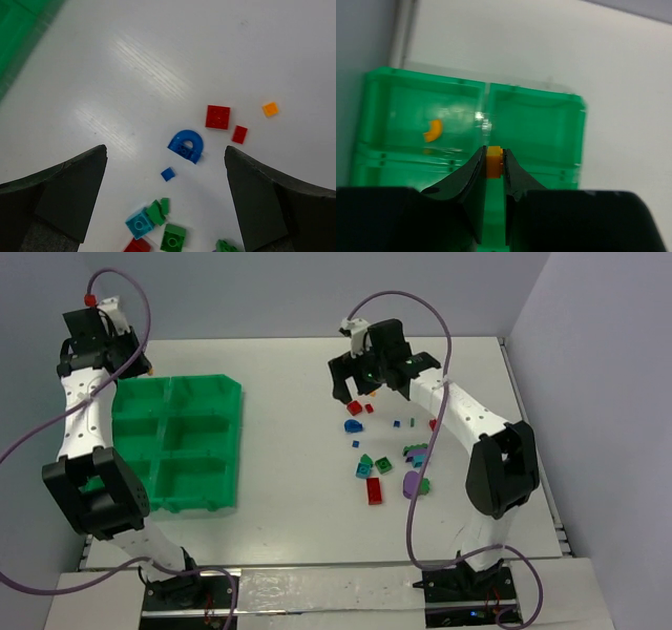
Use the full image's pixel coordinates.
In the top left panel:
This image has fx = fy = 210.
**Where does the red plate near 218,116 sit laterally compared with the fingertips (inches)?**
2.7 inches to the right

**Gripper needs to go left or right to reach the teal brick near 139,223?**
Left

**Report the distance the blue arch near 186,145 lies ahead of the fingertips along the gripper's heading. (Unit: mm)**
90 millimetres

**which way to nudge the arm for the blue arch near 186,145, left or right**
Right

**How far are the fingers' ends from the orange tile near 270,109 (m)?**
0.205 metres

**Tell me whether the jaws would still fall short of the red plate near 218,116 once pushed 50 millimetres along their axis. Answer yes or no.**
Yes

